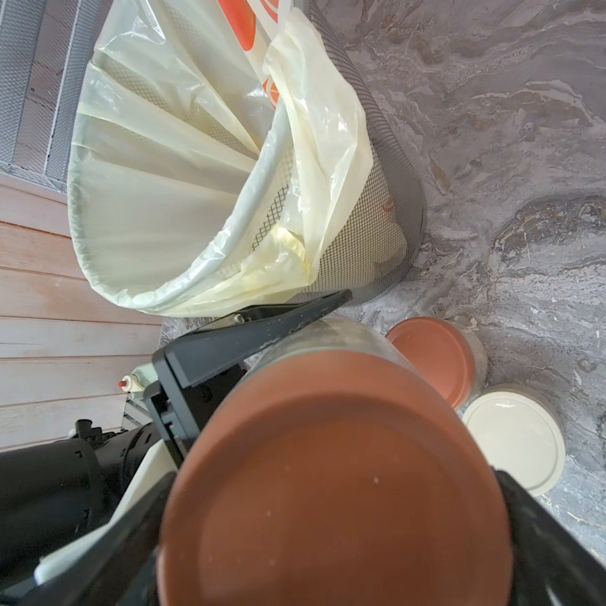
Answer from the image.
Which direction, right or left in the image, do you nudge the terracotta lid at <334, 483> to move it farther from the cream-lidded jar at <513, 438>?
Options: left | right
left
Suppose someone at the camera is told the terracotta lid at <334, 483> is leftward of the cream-lidded jar at <513, 438>. Were they told the truth?
Options: yes | no
yes
Moving straight at a fixed speed, which of the terracotta lid at <334, 483> or the cream-lidded jar at <513, 438> would take the camera more seconds to touch?
Options: the cream-lidded jar | the terracotta lid
the cream-lidded jar
